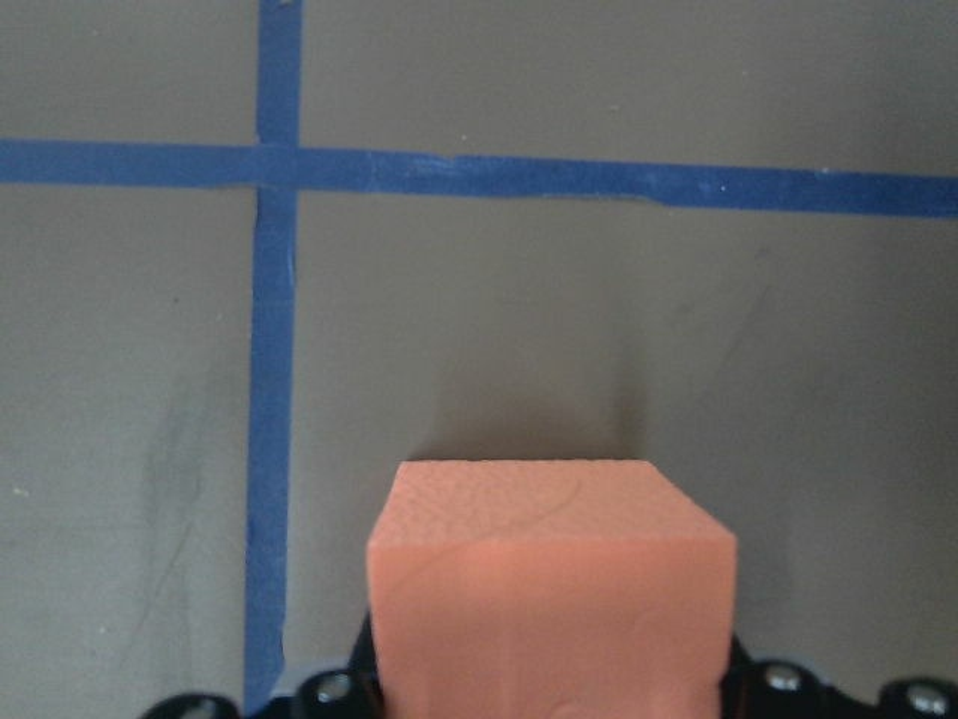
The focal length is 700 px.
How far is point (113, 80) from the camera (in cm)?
16.2
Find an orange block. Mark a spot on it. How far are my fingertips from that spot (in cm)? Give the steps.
Where the fingertips would meet: at (533, 612), depth ≈ 16.0 cm
Orange block: at (544, 590), depth ≈ 10.8 cm
Forward = object depth − fingertip depth = 10.8 − 16.0 = -5.2 cm
Right of the fingertips ≈ -0.2 cm
Down from the fingertips ≈ -2.2 cm
Straight-line distance = √(forward² + right² + down²) = √((-5.2)² + (-0.2)² + (-2.2)²) = 5.6 cm
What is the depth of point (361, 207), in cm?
16.5
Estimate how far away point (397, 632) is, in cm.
10.8
